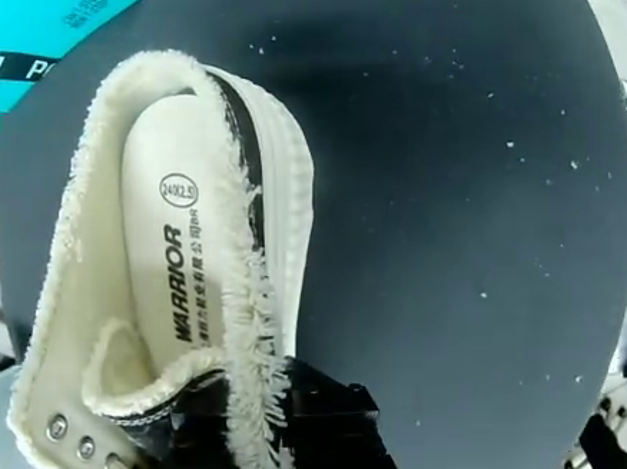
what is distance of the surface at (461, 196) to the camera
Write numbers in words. thirteen centimetres
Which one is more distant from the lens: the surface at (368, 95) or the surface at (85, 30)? the surface at (85, 30)
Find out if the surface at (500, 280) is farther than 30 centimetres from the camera nope
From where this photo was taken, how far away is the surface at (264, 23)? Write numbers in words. fourteen centimetres
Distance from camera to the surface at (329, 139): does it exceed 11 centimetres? yep
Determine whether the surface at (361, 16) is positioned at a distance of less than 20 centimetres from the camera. yep
